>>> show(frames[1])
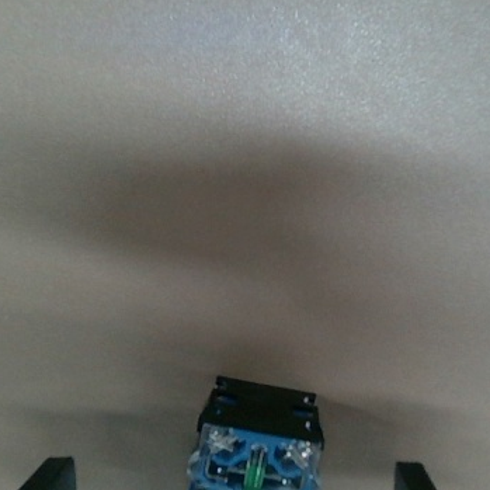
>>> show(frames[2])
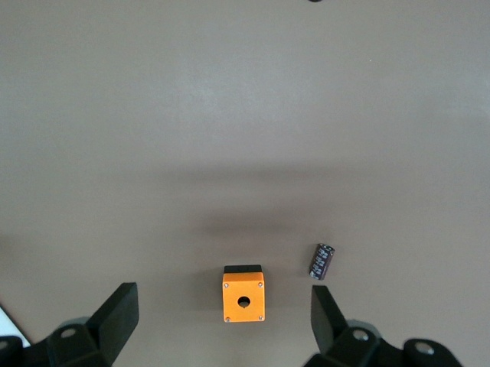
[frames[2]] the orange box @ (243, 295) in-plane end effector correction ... 1cm to the right, 17cm down
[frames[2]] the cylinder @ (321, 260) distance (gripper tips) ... 41cm
